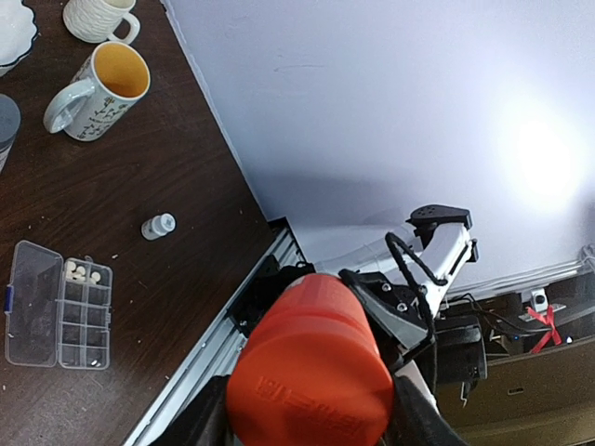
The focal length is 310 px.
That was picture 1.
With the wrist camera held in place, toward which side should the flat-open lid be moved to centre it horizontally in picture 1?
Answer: Right.
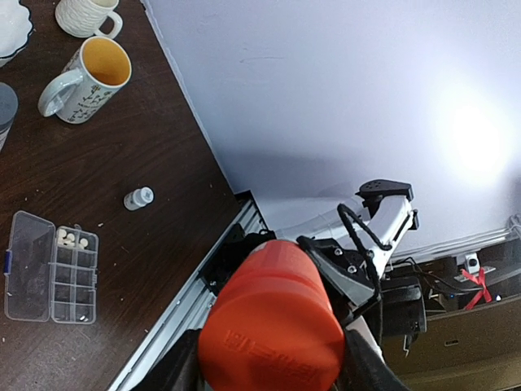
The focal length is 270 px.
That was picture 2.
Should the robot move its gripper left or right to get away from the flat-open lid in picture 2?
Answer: Right.
